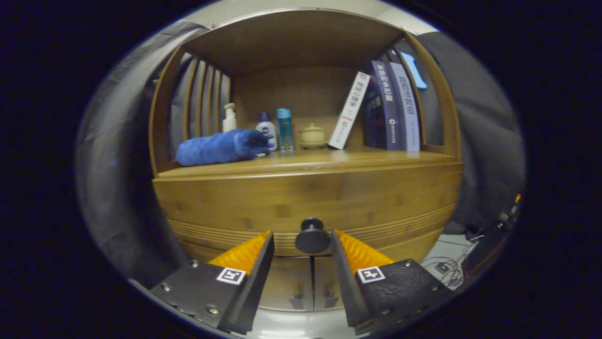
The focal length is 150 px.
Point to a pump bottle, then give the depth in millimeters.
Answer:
[229, 118], 427 millimeters

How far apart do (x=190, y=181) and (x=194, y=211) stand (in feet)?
0.175

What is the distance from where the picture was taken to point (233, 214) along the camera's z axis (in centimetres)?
18.0

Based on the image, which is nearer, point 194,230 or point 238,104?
point 194,230

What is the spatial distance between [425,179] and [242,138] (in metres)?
0.301

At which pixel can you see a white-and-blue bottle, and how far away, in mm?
(266,129), 457 mm

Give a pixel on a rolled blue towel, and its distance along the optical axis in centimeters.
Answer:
[221, 147], 23.9 centimeters

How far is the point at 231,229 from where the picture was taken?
0.186 metres

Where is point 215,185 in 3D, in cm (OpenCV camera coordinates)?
(-11.2, 1.4, 17.1)

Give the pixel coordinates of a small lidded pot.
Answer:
(312, 135)

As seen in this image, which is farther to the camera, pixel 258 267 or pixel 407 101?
pixel 407 101

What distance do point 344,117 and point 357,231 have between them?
313 mm

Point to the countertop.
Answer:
(310, 162)

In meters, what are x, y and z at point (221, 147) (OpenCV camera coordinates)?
(-0.145, -0.058, 0.239)

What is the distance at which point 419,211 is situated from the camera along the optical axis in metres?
0.181

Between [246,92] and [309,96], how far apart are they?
259mm

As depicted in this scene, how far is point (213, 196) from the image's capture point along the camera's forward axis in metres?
0.175

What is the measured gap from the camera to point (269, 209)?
176 millimetres

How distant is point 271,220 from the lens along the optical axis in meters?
0.179

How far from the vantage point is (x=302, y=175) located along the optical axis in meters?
0.165

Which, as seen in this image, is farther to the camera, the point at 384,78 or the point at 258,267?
the point at 384,78

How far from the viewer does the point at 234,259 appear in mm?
89
